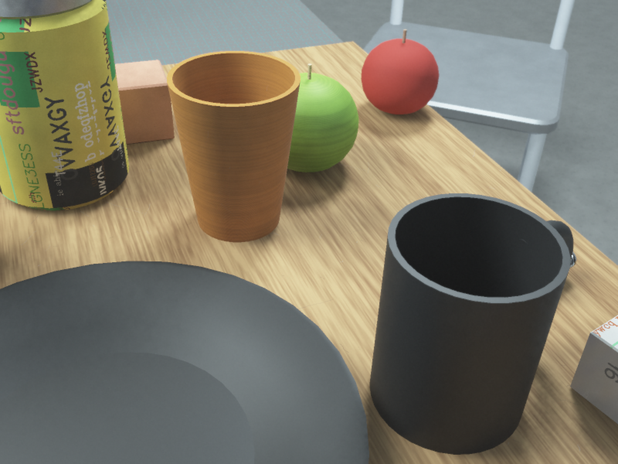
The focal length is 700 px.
**Question:** Would you say the mug located at (460, 342) or the cup located at (235, 138) is farther from the camera?
**Answer:** the cup

**Question:** Estimate the extra distance from the camera to pixel (237, 63) compared with pixel (599, 330). I need it in inches.
**Answer:** 4.0in

**Question:** How far away from the viewer does pixel (202, 310) sit? I need it in inches.
**Answer:** 13.9in

**Question:** Which is the far one, the block located at (144, 102) or pixel (205, 224)?
**Answer:** the block located at (144, 102)

**Question:** What's the camera depth reading for pixel (191, 219)? I need it in inches.
**Answer:** 17.4in

